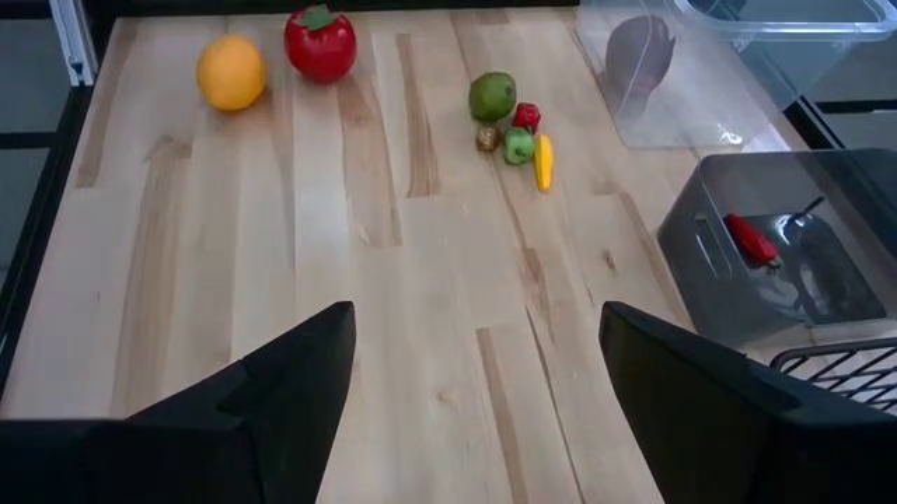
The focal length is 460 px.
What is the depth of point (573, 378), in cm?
33.6
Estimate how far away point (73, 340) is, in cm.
31.7
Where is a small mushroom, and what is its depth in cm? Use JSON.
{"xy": [487, 133], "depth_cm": 43.3}
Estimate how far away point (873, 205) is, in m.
0.395
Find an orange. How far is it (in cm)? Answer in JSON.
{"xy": [231, 63], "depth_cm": 40.5}
